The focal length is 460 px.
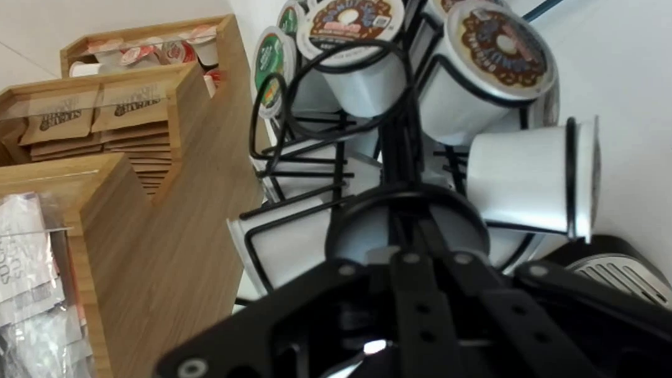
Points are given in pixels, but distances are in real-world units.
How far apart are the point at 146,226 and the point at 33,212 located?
2.32 inches

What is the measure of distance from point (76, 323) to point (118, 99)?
0.589 feet

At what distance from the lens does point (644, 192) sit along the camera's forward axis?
1.870ft

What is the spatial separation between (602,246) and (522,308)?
59.6 cm

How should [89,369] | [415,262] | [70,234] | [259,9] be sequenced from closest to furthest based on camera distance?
[415,262], [70,234], [89,369], [259,9]

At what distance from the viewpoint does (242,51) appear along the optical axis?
479 mm

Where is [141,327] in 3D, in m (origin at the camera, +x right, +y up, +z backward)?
(-0.106, -0.075, -0.245)

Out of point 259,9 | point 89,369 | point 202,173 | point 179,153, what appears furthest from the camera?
point 259,9

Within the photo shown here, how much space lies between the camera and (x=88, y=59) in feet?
1.520

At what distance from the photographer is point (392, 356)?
0.090 m

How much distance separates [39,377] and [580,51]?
52.5 centimetres

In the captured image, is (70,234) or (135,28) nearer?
(70,234)

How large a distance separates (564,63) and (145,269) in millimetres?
447

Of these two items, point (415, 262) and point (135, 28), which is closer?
point (415, 262)

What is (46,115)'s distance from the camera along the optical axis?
0.358m

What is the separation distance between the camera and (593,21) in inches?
17.80

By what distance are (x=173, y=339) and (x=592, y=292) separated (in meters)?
0.242

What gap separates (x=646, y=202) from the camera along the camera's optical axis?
579 mm

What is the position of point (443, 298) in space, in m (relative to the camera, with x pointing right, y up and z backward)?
(0.024, -0.024, -0.101)

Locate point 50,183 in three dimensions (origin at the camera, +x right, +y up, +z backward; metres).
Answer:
(-0.158, 0.003, -0.249)

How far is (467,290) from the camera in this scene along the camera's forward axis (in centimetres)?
11.2

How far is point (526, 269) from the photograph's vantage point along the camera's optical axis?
123 mm

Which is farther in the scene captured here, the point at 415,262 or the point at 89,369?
the point at 89,369
